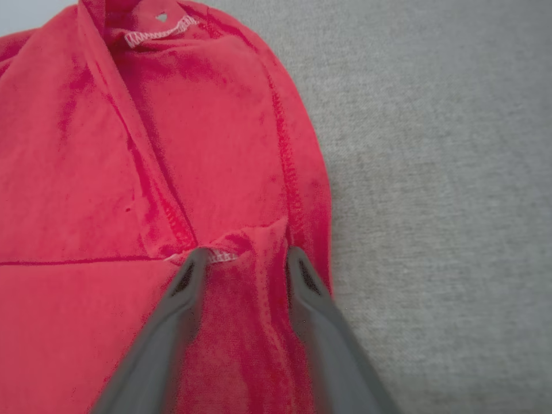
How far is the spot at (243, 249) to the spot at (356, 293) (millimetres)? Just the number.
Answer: 41
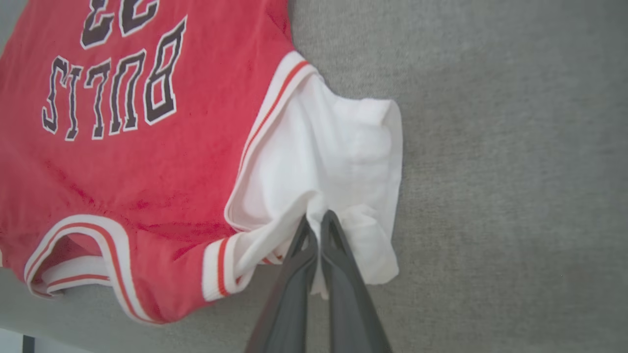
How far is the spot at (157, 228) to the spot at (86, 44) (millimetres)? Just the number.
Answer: 169
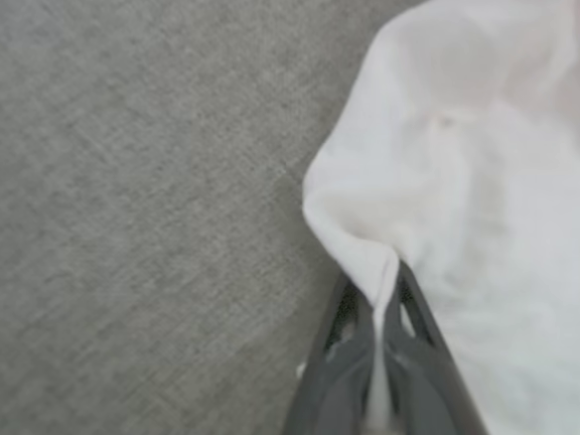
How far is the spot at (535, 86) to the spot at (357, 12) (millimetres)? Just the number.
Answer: 49
